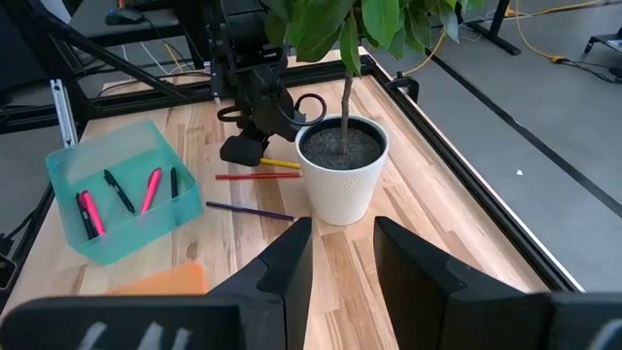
The point at (530, 333) or the point at (458, 115), which one's closer? The point at (530, 333).
Tell me if the point at (297, 225) is beyond 0.2 m from the camera. Return a boolean. False
Work out how far the point at (580, 25) is from the camera's viewpoint. Roughly is fine. 3.3 m.
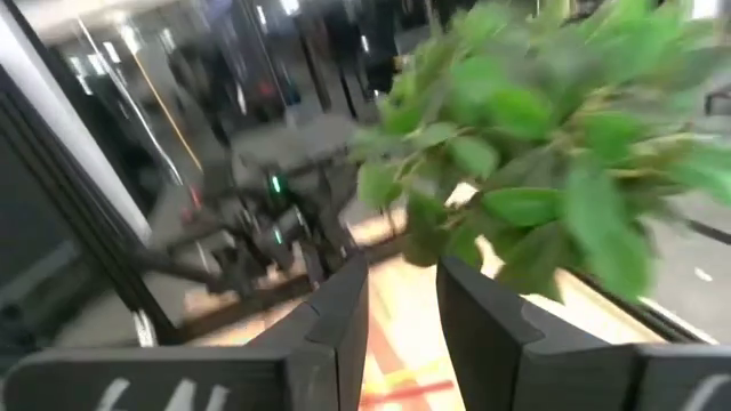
The point at (579, 296) or the point at (256, 71), which one's closer? The point at (579, 296).
Tell me if the point at (496, 131) is beyond 0.29 m from the camera. Return a boolean. False
Work out how far the point at (335, 81) is from the camera's viewpoint. Roughly is fine. 3.4 m.
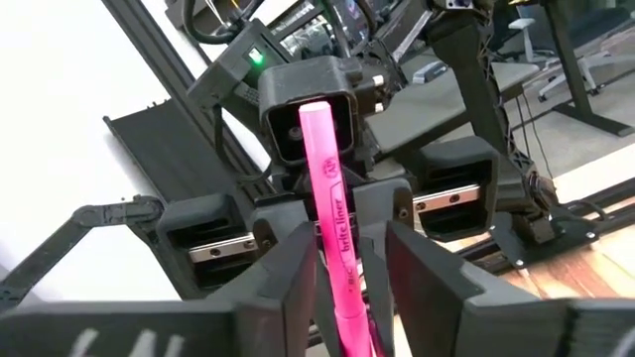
The point at (573, 186) or the point at (418, 336), which one's closer? The point at (418, 336).
Tell me if the point at (528, 202) is beyond 1 m from the camera. Return a boolean. False
Work out how far the point at (149, 55) is from the camera's viewpoint. Roughly is fine. 0.4 m.
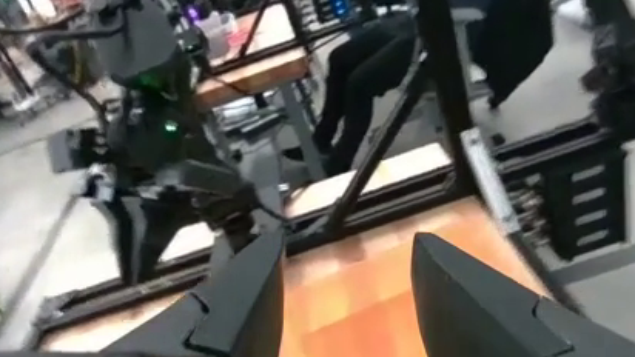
The point at (492, 191) or the point at (273, 339), which one's closer? The point at (273, 339).
Tell me if the point at (581, 331) is beyond 0.04 m from the camera. Return a boolean. True
Work out how far the point at (17, 162) is from the camera's viewpoint. Roughly is fine. 4.7 m.
